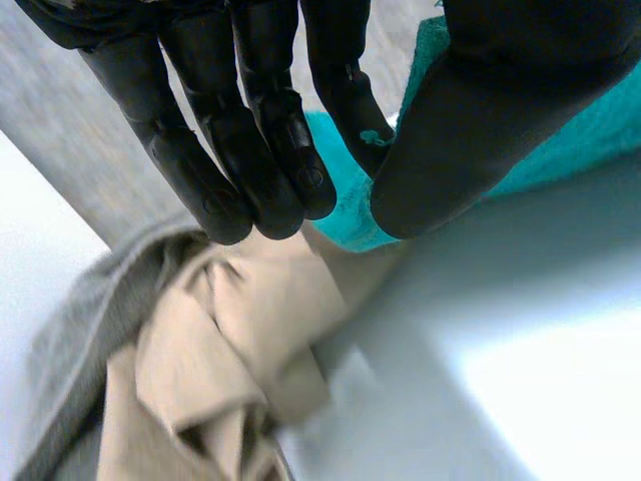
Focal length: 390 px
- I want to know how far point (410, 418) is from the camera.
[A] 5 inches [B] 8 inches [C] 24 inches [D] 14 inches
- B
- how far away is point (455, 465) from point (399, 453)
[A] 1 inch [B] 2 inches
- A
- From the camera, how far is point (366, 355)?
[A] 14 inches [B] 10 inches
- B
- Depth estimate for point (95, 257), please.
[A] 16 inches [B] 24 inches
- B
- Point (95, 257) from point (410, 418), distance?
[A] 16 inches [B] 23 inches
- B
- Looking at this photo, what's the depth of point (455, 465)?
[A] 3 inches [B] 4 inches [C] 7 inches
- C
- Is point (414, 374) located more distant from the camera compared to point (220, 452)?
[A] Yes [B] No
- A
